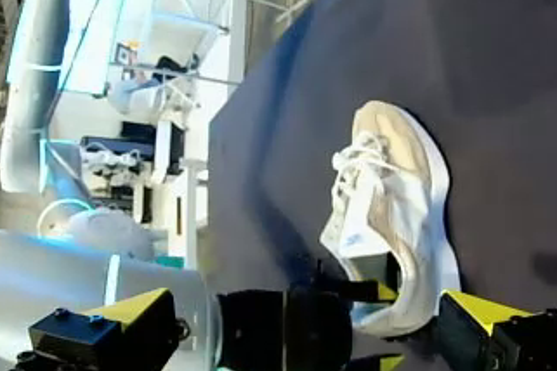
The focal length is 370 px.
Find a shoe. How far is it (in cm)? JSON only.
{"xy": [389, 191], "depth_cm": 36.9}
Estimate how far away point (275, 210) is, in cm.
75.8
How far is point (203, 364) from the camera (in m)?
0.214
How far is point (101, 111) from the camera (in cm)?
420.3
